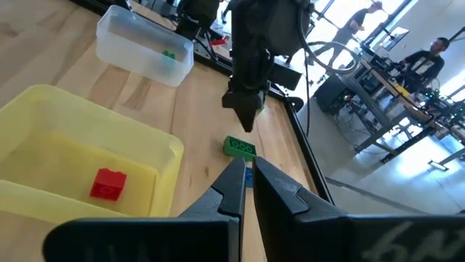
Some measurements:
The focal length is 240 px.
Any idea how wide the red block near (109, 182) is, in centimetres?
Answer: 3 centimetres
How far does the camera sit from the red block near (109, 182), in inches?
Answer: 11 inches
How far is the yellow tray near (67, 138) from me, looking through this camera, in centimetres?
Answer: 31 centimetres
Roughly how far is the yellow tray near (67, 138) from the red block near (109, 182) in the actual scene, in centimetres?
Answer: 10 centimetres
